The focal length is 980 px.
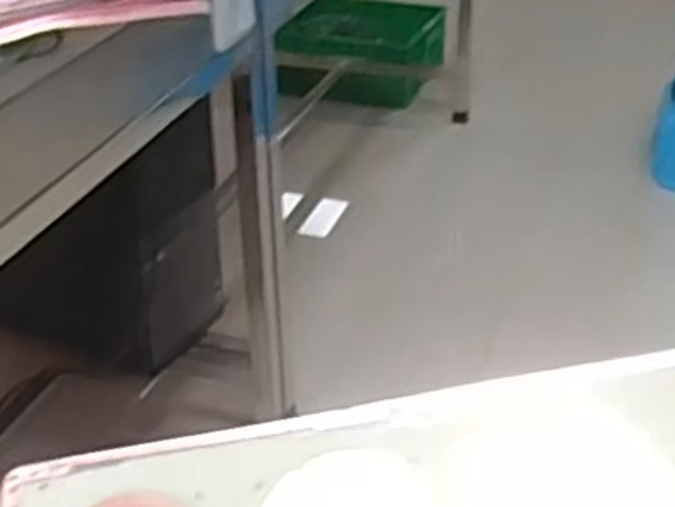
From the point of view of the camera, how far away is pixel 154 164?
1.190 metres

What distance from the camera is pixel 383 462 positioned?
0.362 meters

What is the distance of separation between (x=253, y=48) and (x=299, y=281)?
4.056ft

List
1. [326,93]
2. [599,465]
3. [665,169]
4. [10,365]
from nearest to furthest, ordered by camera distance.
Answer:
[599,465] < [10,365] < [665,169] < [326,93]

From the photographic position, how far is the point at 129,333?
4.055ft

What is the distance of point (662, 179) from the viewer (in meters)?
2.014

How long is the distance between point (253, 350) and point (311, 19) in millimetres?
1337

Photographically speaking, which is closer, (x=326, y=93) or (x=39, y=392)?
(x=39, y=392)

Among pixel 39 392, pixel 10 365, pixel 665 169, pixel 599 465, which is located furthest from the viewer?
pixel 665 169

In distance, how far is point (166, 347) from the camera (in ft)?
4.250

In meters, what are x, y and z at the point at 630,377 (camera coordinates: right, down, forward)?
(0.108, 0.046, 0.370)

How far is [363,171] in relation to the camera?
226.5 cm

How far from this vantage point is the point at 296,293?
2302 millimetres

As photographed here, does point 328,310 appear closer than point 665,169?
No

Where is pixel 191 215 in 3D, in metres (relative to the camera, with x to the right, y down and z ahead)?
(-0.193, -0.050, 1.285)

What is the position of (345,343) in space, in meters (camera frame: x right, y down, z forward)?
(0.017, 0.215, 2.342)

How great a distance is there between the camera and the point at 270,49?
3.681 ft

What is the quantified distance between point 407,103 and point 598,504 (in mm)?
2058

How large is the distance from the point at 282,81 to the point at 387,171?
332mm

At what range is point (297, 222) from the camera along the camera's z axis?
2.249 meters

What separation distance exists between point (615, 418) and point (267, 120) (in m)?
0.848

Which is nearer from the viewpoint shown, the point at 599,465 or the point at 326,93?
the point at 599,465

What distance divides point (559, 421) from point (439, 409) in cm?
4.4
